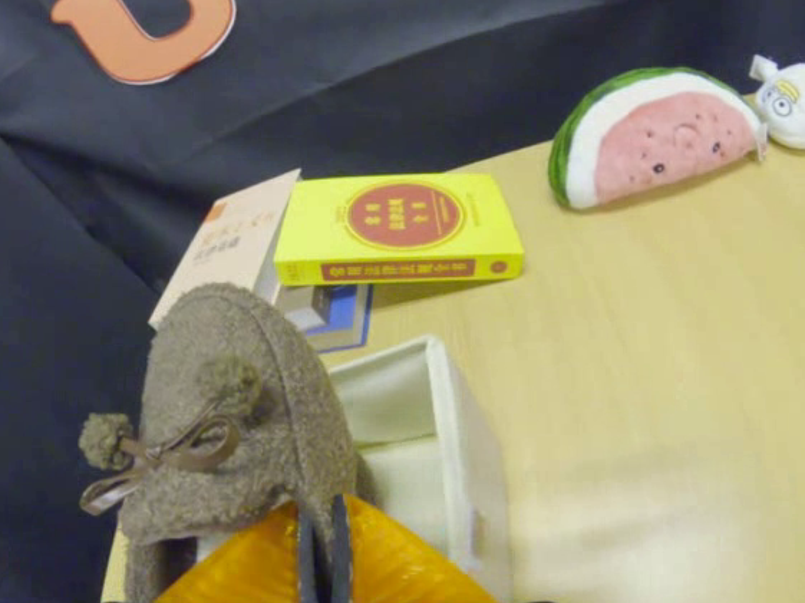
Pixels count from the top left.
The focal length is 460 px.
real length of the yellow carton	0.259 metres
the yellow carton depth from viewpoint	0.496 metres
